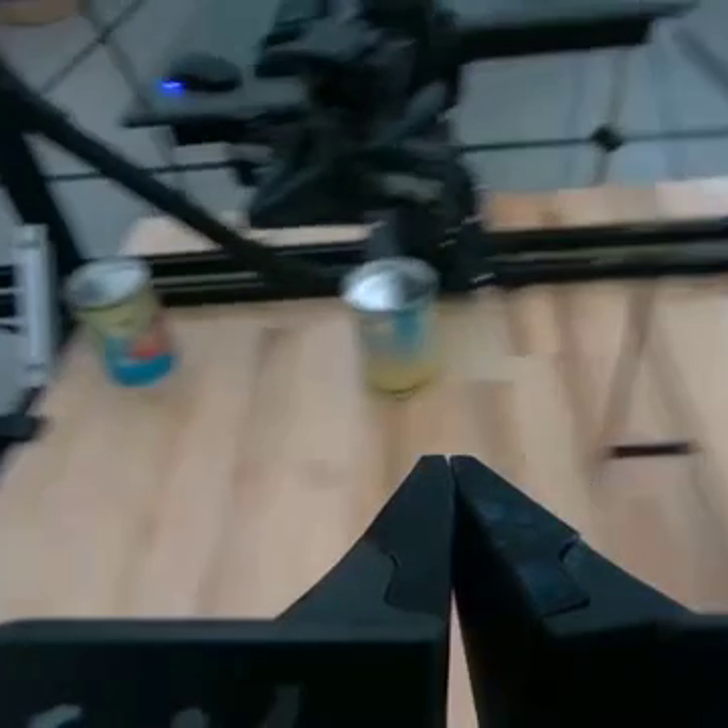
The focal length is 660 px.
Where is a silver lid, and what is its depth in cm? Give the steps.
Pixel: (389, 284)
Endpoints: (342, 290), (436, 278)
Span in pixels = √((436 - 342)² + (290 - 278)²) = 95 px
Actual span ≈ 7.4 cm
Distance = focal length · actual span / span in pixels = 660 · 7.4 / 95 = 51.4 cm
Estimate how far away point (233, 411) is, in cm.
56.5
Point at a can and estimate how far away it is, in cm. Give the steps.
Pixel: (110, 296)
Endpoints: (100, 261), (139, 385)
Span in pixels = √((139 - 100)² + (385 - 261)²) = 130 px
Actual span ≈ 11.3 cm
Distance = focal length · actual span / span in pixels = 660 · 11.3 / 130 = 57.4 cm
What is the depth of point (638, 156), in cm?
253.3
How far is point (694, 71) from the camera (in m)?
3.056
